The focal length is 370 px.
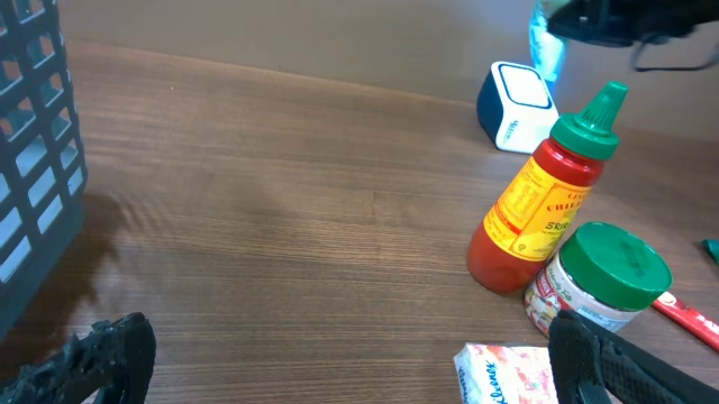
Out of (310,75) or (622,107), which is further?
(622,107)

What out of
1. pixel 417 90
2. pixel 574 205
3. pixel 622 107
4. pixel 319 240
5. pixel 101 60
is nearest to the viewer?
pixel 574 205

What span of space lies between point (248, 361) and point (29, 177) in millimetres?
168

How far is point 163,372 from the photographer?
0.728 ft

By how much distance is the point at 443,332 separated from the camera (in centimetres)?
28.0

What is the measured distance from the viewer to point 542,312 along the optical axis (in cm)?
28.7

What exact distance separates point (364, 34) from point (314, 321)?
0.450 metres

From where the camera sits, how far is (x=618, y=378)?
0.071 meters

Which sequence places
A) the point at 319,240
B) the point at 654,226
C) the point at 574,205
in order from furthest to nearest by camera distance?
the point at 654,226 → the point at 319,240 → the point at 574,205

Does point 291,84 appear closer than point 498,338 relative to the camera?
No

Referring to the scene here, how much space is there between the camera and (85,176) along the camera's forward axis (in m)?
0.271

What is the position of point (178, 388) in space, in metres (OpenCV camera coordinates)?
(-0.109, 0.112, 0.217)

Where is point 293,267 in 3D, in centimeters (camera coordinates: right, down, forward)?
(-5.5, 5.3, 30.0)

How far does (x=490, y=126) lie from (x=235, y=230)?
39.8 centimetres

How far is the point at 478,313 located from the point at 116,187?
0.336 metres

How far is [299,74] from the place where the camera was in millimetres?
581

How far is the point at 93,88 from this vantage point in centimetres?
44.1

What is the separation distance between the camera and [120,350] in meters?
0.079

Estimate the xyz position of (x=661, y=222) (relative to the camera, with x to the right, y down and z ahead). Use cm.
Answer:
(38.4, 2.5, 46.0)

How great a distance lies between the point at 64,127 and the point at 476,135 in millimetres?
483

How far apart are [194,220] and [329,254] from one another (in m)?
0.121

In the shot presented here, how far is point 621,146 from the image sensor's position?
0.617 meters

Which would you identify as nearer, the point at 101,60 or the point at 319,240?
the point at 319,240
